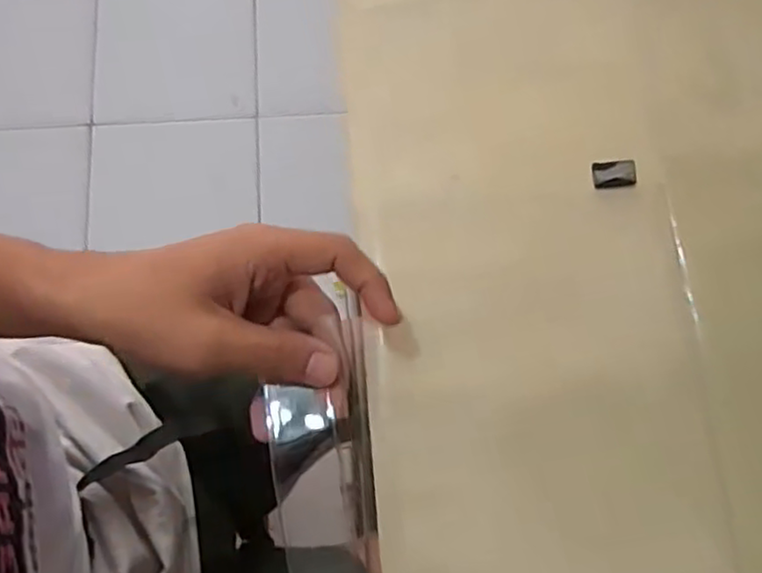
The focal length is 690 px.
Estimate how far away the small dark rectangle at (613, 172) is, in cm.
36.7
